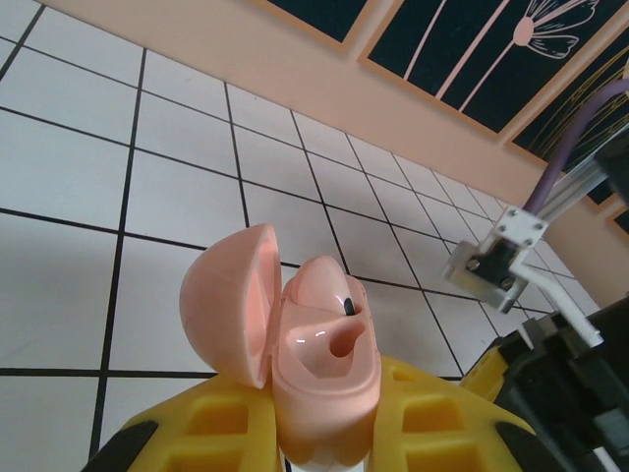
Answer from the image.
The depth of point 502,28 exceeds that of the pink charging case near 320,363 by four hundred sixty-five millimetres.
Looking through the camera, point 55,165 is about two hundred seventy-four millimetres away.
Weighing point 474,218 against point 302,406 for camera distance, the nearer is point 302,406.
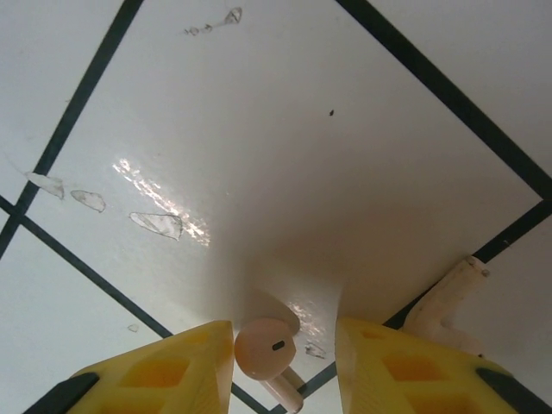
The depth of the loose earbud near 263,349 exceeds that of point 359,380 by twenty-three millimetres.
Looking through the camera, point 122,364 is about sixty-seven millimetres away.
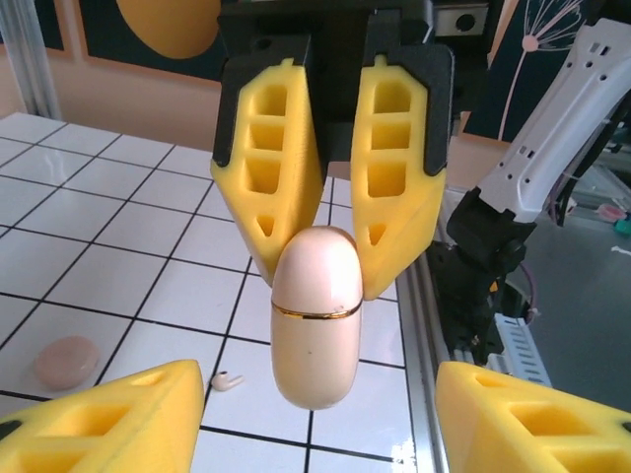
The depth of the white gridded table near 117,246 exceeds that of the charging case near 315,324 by four hundred four millimetres.
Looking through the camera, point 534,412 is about seventy millimetres away.
